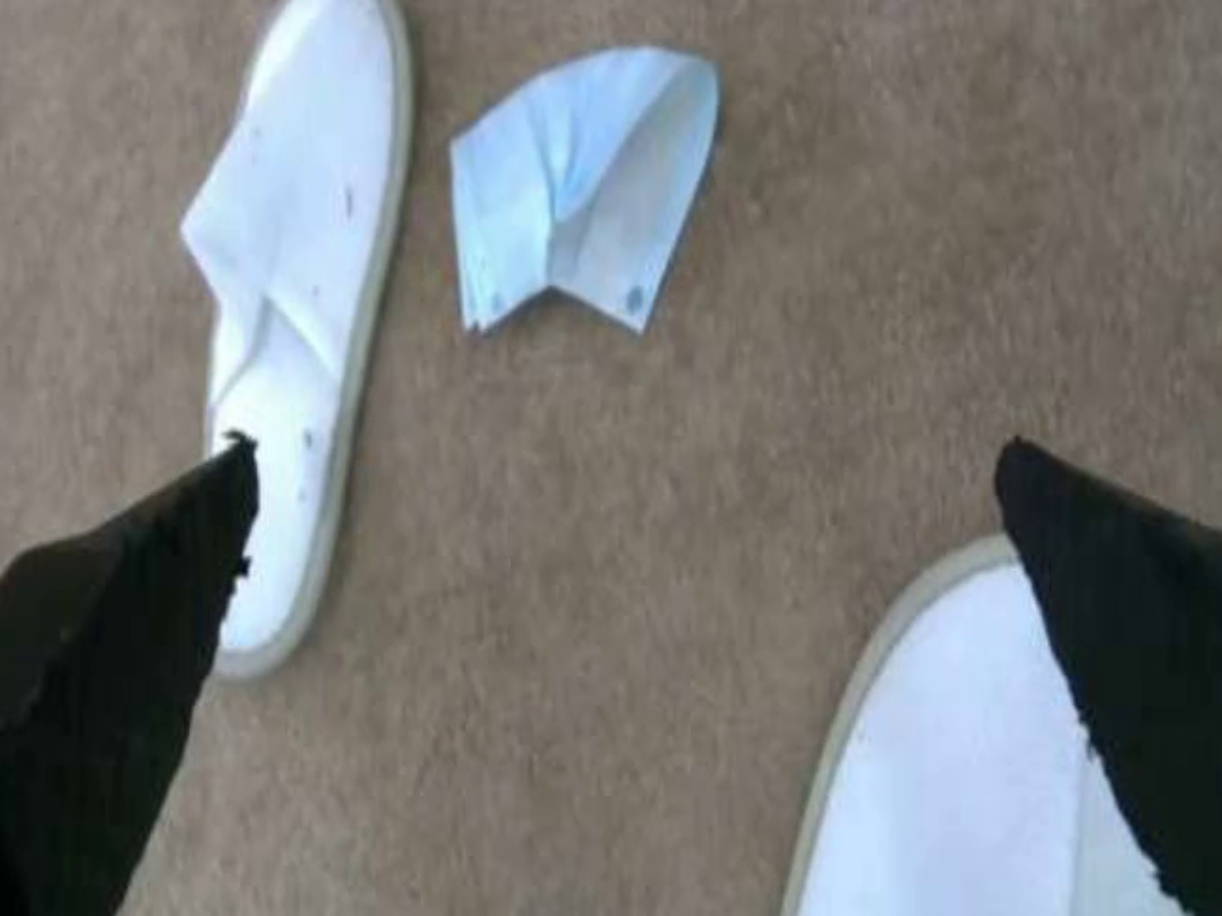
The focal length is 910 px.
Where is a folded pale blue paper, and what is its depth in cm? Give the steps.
Pixel: (584, 181)
Endpoints: (450, 187), (696, 190)
Size in pixels = √((696 − 450)² + (190 − 187)²) = 246 px
Physical size ≈ 10.8 cm
Depth = focal length × physical size ÷ size in pixels = 910 × 10.8 ÷ 246 = 40.0 cm
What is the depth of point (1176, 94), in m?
0.294
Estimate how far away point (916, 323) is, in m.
0.316
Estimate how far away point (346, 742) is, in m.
0.384
